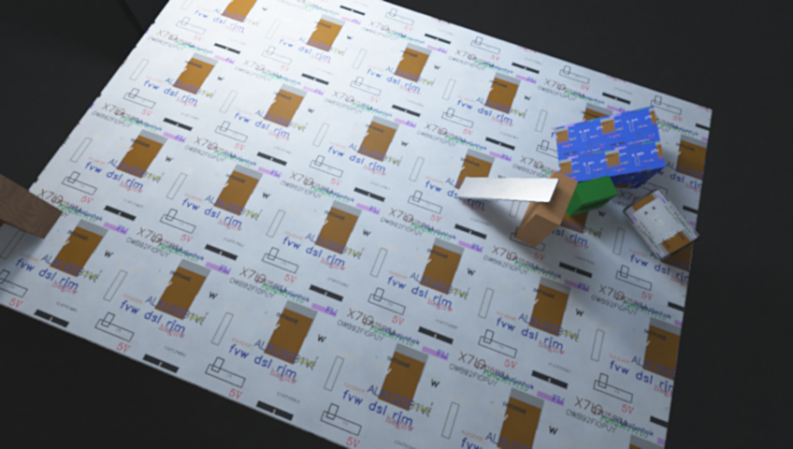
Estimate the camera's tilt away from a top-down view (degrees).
Approx. 21°
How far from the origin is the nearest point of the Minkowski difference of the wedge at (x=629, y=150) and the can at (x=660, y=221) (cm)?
Approx. 2.2 centimeters
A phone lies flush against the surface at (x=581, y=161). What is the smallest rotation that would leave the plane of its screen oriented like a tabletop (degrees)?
Approx. 31°
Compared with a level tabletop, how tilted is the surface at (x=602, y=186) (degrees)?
Approx. 0°
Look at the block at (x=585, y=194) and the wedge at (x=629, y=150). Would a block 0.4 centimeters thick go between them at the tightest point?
Yes
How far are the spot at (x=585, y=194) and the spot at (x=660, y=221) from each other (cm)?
Approx. 13.1 centimeters
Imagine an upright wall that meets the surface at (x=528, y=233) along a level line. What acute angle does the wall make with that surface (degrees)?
Approx. 0°
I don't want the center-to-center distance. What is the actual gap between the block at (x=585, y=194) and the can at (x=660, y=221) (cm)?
Approx. 2.8 centimeters
